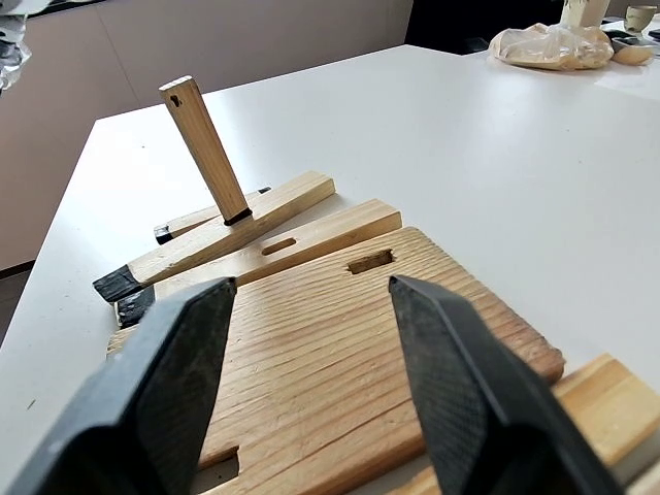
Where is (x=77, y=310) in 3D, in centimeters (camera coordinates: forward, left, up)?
(25.8, 20.3, -3.8)

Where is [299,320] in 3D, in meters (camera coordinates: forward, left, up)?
(0.186, 0.015, -0.033)

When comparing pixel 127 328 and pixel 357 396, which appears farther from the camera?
pixel 127 328

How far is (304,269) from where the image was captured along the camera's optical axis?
216 millimetres

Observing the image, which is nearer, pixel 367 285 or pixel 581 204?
pixel 367 285

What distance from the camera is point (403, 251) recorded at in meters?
0.21

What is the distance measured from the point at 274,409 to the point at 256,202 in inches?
8.09

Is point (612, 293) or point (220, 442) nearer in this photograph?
point (220, 442)

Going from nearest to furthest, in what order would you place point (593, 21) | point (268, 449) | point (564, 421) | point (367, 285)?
point (564, 421)
point (268, 449)
point (367, 285)
point (593, 21)

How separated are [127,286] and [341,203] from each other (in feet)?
0.66

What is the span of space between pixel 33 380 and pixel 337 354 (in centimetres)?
21.6

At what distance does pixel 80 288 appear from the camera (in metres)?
0.28

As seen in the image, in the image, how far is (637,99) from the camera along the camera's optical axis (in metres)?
0.41

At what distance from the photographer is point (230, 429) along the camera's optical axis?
0.15 meters

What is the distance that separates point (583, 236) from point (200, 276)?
0.29m

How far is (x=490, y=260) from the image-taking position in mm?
238

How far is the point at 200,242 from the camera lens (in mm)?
266

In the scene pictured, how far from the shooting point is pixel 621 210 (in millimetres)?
257

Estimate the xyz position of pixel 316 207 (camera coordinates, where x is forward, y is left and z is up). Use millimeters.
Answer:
(315, 8, 58)

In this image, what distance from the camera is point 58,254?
324mm

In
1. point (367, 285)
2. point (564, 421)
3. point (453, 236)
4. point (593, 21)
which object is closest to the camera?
point (564, 421)

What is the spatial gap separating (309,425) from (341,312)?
64 mm

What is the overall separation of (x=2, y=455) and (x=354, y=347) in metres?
0.22
